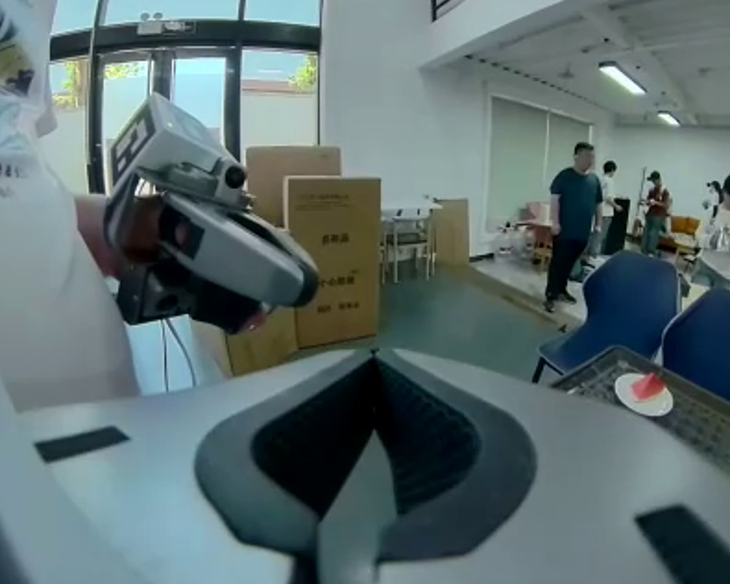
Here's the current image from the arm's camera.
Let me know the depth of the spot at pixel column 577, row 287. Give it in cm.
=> ~301.9 cm.
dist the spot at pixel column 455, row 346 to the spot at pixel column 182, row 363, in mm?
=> ~1765 mm.
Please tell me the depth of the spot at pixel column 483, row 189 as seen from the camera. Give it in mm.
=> ~3643 mm.
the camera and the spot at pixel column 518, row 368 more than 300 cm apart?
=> No.
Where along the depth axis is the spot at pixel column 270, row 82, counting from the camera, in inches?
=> ~96.2 in.
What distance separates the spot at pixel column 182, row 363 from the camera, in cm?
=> ~164.0 cm.
